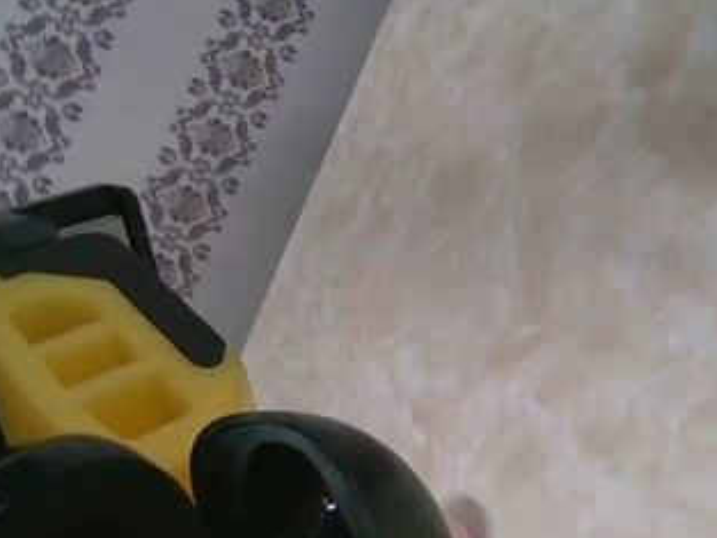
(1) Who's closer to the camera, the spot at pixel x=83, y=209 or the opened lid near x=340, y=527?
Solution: opened lid near x=340, y=527
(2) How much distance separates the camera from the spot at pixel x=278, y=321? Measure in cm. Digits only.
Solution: 67.4
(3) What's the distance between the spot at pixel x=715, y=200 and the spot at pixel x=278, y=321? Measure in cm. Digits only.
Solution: 39.5
